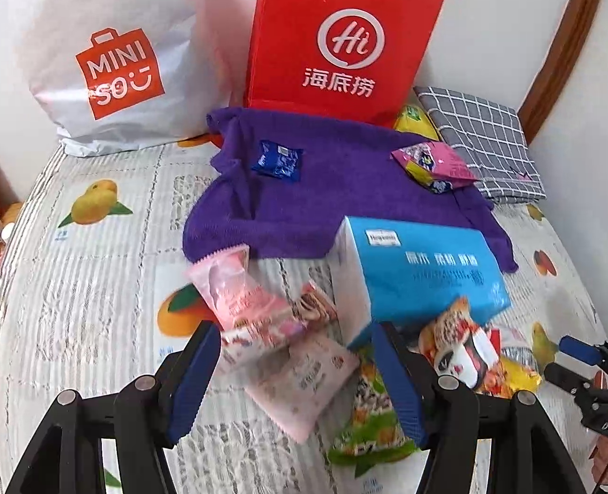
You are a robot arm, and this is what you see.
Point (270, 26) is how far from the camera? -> Seen from the camera, point (270, 26) lies at a depth of 0.254 meters.
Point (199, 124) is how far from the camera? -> Seen from the camera, point (199, 124) lies at a depth of 0.317 meters.
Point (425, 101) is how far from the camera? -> Seen from the camera, point (425, 101) lies at a depth of 0.424 meters.
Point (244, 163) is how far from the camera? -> Seen from the camera, point (244, 163) lies at a depth of 0.295 meters.
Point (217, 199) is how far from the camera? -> Seen from the camera, point (217, 199) lies at a depth of 0.228 meters.
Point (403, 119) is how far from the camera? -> Seen from the camera, point (403, 119) lies at a depth of 0.416 meters.
